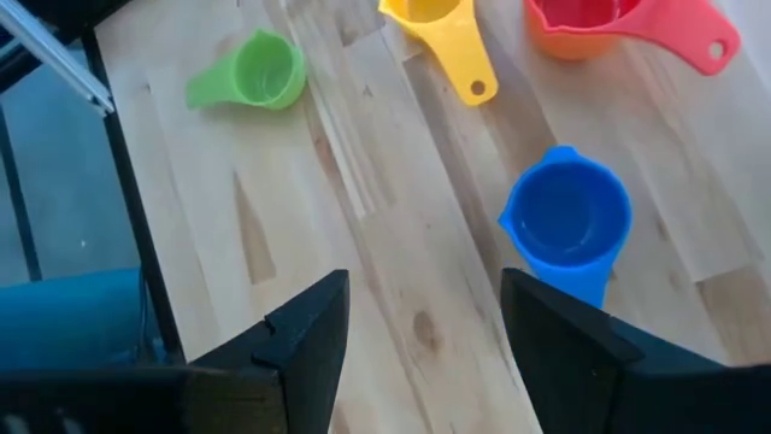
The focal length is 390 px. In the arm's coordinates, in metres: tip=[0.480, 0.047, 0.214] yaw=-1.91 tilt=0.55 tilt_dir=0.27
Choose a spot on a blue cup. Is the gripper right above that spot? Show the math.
Blue cup: pixel (566, 217)
Going straight down, the gripper lands at: (496, 263)
Error right in the picture ≈ 0.053 m
Error up in the picture ≈ 0.034 m
Picture right, in the arm's axes = (cos(yaw), sin(yaw)) = (cos(-1.91), sin(-1.91)) = (-0.333, -0.943)
Picture up, in the arm's axes = (-sin(yaw), cos(yaw)) = (0.943, -0.333)
Move = error right × picture right + error up × picture up = 0.053 × (-0.333, -0.943) + 0.034 × (0.943, -0.333) = (0.014, -0.061) m
New position = tip + move = (0.480, 0.047) + (0.014, -0.061) = (0.494, -0.014) m
Length of the move = √(0.014² + (-0.061)²) = 0.063 m
Lined up (within 0.02 m)? 0.063 ≥ 0.02, so no
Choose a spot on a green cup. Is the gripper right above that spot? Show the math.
Green cup: pixel (255, 77)
Going straight down, the gripper lands at: (496, 263)
Error right in the picture ≈ -0.216 m
Error up in the picture ≈ 0.172 m
Picture right, in the arm's axes = (cos(yaw), sin(yaw)) = (cos(-1.91), sin(-1.91)) = (-0.333, -0.943)
Picture up, in the arm's axes = (-sin(yaw), cos(yaw)) = (0.943, -0.333)
Move = error right × picture right + error up × picture up = -0.216 × (-0.333, -0.943) + 0.172 × (0.943, -0.333) = (0.234, 0.146) m
New position = tip + move = (0.480, 0.047) + (0.234, 0.146) = (0.714, 0.193) m
Length of the move = √(0.234² + 0.146²) = 0.276 m
Lined up (within 0.02 m)? 0.276 ≥ 0.02, so no
